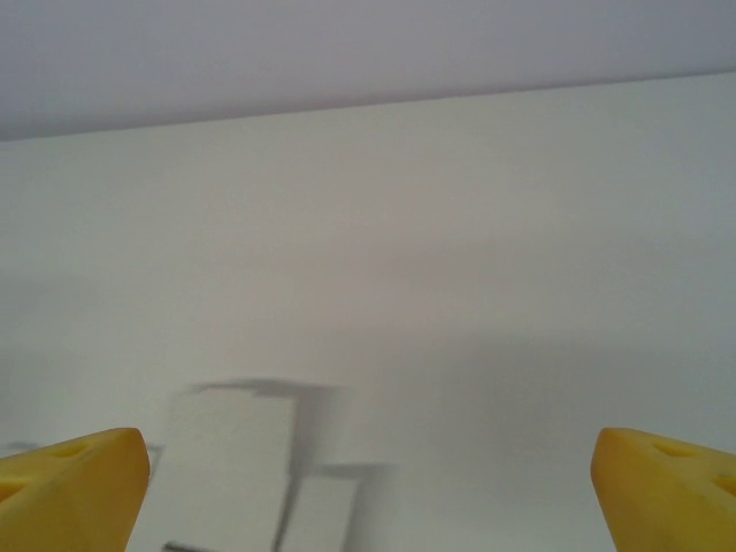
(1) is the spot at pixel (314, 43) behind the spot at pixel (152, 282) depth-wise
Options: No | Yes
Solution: Yes
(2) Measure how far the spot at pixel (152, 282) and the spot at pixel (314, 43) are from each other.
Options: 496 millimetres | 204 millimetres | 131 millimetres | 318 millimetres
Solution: 318 millimetres
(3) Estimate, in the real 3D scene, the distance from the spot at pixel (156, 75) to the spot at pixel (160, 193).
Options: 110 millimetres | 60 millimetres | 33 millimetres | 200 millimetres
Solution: 200 millimetres
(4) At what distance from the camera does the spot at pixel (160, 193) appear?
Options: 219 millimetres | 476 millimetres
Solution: 476 millimetres
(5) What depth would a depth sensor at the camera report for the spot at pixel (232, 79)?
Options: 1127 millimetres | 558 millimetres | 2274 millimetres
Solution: 558 millimetres
